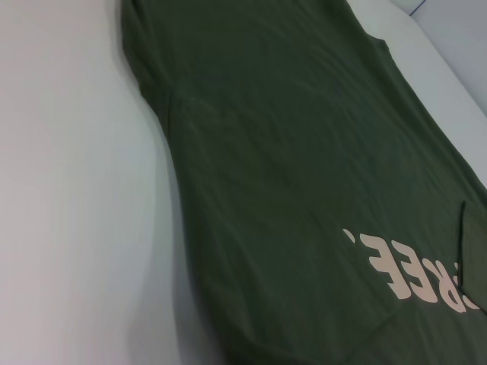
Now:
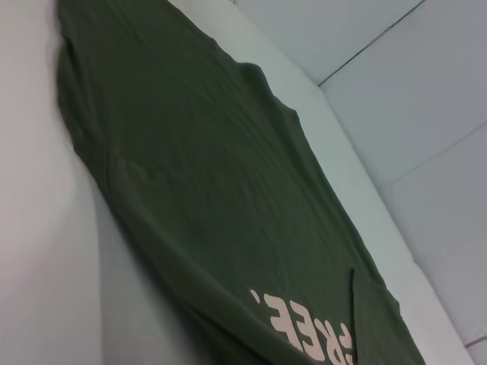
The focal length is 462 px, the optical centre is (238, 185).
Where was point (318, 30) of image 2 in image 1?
out of view
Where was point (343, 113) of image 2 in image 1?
[443, 42]
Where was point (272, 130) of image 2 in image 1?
[366, 75]
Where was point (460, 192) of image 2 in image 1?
out of view
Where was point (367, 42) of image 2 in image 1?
out of view
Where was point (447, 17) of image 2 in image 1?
out of view
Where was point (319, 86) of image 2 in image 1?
[410, 15]
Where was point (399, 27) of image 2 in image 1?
out of view
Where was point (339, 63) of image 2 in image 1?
out of view
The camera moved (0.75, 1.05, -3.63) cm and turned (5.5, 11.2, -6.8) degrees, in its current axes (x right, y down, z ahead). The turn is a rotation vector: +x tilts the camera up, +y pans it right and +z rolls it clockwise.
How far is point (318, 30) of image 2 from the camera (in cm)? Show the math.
In image 1: out of view, so can't triangulate
Depth ≈ 118.1 cm
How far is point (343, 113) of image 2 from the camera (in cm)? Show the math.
In image 1: (443, 42)
Lens distortion: small
Corrected for the turn = (443, 42) rotated by (-5.5, -11.2, 6.8) degrees = (351, 115)
Shift in x = 351 − 343 = 8 px, too small to triangulate
Depth ≈ 125.6 cm
